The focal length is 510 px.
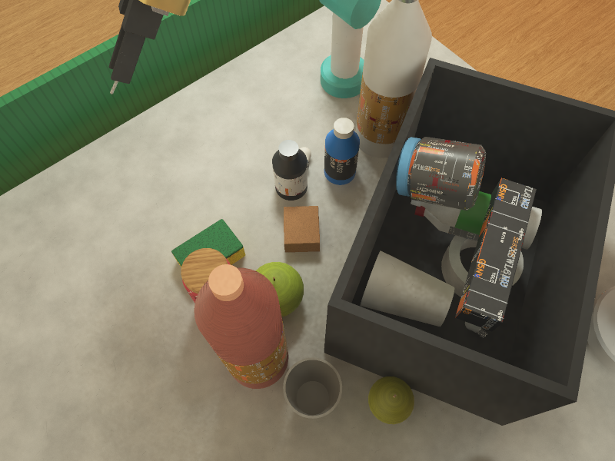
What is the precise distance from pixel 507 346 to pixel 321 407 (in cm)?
28.2

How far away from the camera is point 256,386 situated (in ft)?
2.32

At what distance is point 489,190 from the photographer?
858mm

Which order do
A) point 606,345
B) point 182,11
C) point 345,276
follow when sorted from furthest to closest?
point 606,345, point 345,276, point 182,11

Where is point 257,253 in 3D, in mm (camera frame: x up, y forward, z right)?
(-36, 814, -79)

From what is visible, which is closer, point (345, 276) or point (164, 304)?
point (345, 276)

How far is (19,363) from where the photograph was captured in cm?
74.0

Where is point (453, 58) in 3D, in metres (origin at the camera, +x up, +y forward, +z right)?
(0.334, 0.995, 0.282)

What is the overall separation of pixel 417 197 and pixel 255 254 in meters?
0.29

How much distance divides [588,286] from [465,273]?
0.20 m

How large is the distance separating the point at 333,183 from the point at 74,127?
475mm

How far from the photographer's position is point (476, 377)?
560 millimetres

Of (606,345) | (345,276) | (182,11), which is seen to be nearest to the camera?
(182,11)

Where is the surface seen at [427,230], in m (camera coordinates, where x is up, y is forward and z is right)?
(0.001, 0.826, 0.192)

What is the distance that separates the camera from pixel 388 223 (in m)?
0.83

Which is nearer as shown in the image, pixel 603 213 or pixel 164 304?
pixel 603 213

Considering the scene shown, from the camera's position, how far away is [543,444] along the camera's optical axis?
26.99 inches

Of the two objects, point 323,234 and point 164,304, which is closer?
point 164,304

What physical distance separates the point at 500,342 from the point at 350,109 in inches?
18.72

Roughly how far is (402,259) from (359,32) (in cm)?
37.8

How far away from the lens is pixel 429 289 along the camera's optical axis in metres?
0.70

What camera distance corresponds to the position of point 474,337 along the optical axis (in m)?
0.75

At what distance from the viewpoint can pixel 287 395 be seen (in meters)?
0.64
